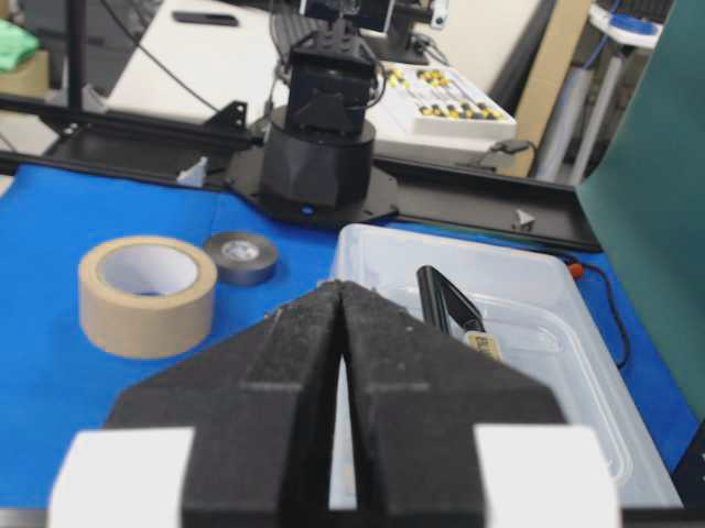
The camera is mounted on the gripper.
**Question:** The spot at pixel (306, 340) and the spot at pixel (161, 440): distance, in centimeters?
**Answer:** I'd say 3.6 cm.

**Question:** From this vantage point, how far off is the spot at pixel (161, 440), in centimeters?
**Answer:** Its depth is about 7.8 cm.

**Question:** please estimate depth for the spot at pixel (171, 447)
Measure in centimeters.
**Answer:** It's about 7.8 cm away.

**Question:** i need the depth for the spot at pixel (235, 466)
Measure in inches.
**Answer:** About 3.0 in.

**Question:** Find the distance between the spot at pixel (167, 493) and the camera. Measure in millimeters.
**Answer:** 74 mm or so.

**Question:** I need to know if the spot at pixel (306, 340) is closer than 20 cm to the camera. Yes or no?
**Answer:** yes

